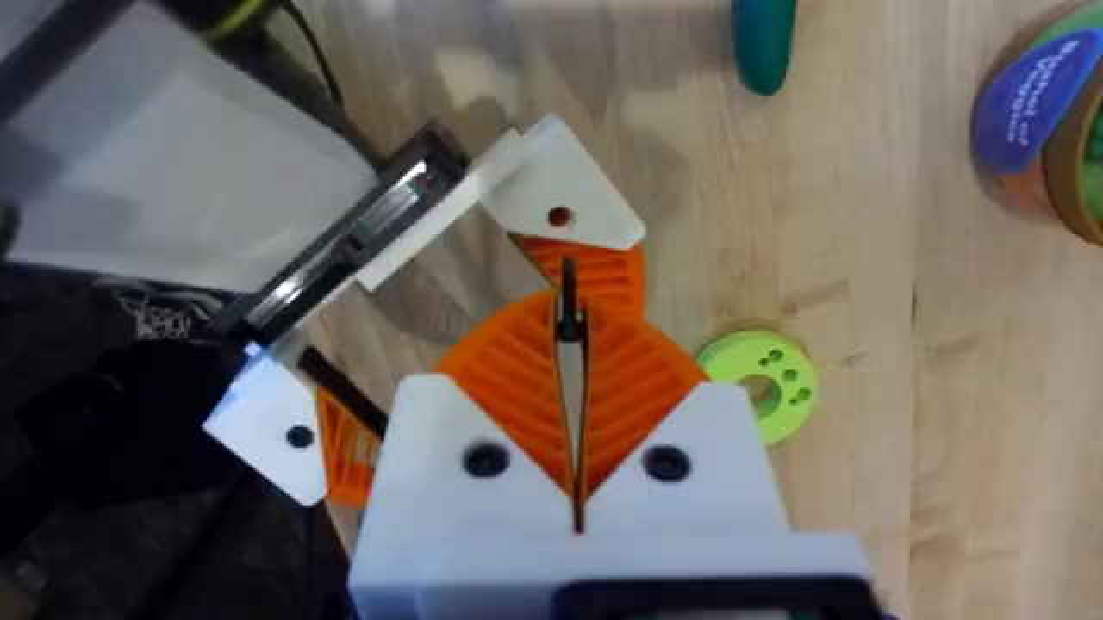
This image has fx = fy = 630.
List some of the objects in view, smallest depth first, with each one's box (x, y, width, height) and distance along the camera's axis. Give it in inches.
- teal handle: [732, 0, 64, 96]; 13.2 in
- lime green plastic disc: [696, 331, 123, 115]; 17.0 in

